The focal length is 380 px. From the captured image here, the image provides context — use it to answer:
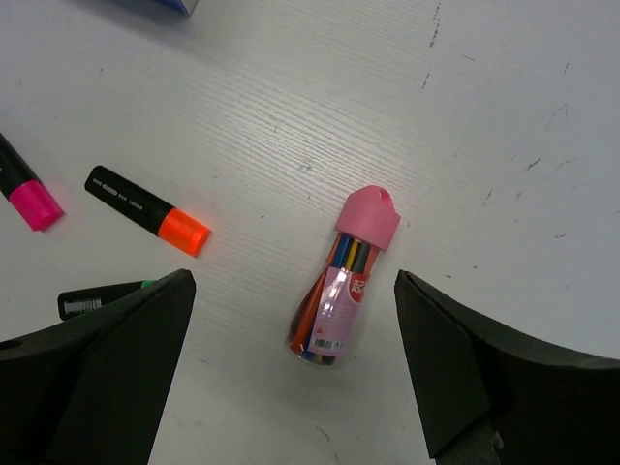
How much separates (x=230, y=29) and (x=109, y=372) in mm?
292

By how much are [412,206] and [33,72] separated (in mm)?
328

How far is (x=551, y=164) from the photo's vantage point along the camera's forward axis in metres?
0.29

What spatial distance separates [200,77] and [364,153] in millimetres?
146

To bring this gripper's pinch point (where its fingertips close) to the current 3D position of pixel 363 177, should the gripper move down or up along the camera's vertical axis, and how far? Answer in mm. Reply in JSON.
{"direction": "up", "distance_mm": 64}

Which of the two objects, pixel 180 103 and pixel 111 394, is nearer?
pixel 111 394

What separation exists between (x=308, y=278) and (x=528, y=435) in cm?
24.2

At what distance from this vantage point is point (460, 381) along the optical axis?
0.288 feet

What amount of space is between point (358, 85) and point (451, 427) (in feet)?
0.87

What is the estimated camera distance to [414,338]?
12.7 centimetres

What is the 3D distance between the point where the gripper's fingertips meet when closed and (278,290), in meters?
0.16

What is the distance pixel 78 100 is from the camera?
30.8cm

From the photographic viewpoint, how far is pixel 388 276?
0.30 m

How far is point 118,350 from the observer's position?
0.09 meters

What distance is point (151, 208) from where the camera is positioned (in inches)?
11.48

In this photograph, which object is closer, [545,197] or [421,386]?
[421,386]

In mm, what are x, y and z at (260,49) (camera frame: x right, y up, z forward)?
(-40, 150, 301)

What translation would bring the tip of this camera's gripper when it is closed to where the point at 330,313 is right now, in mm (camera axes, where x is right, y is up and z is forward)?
(20, -35, 110)

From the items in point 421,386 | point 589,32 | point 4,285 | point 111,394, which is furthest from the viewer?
point 4,285

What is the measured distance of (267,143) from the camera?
0.30 m

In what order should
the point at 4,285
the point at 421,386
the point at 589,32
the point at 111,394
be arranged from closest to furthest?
the point at 111,394 < the point at 421,386 < the point at 589,32 < the point at 4,285

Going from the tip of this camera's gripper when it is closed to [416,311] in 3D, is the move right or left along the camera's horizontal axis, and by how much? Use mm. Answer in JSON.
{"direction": "right", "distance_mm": 41}

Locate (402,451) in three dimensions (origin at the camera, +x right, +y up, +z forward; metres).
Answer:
(0.074, -0.172, 0.303)

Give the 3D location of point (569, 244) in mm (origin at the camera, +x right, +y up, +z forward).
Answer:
(203, -5, 294)

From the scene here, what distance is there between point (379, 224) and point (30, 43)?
0.32 m

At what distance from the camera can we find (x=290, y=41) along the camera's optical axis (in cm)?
30.0

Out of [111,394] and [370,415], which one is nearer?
[111,394]
